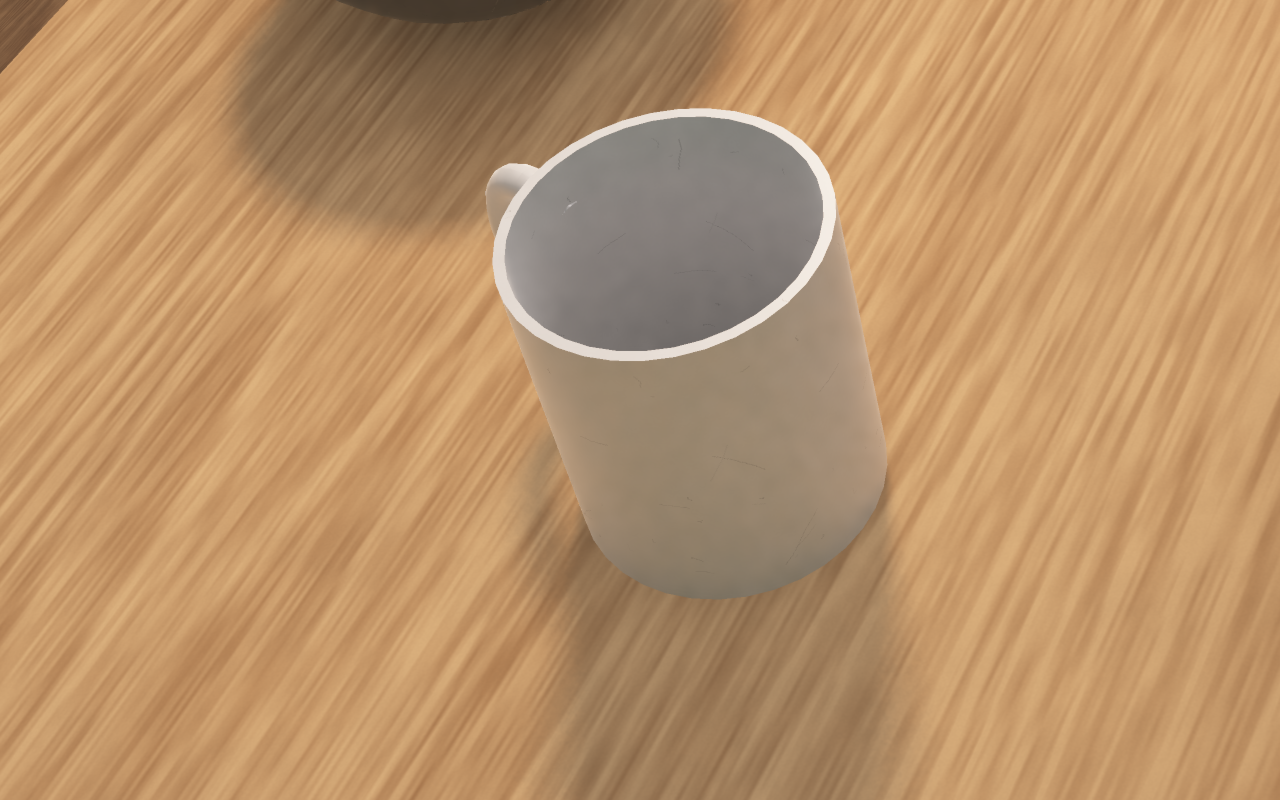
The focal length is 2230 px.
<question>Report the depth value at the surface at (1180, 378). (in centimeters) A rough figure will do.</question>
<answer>59 centimeters</answer>
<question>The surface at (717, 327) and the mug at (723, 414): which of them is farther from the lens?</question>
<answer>the surface at (717, 327)</answer>
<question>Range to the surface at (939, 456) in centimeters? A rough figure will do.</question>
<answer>59 centimeters</answer>
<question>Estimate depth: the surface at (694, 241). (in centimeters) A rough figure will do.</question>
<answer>59 centimeters</answer>
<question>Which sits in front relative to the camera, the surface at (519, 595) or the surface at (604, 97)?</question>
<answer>the surface at (519, 595)</answer>
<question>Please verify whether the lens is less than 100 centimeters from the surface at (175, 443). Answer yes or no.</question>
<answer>yes</answer>
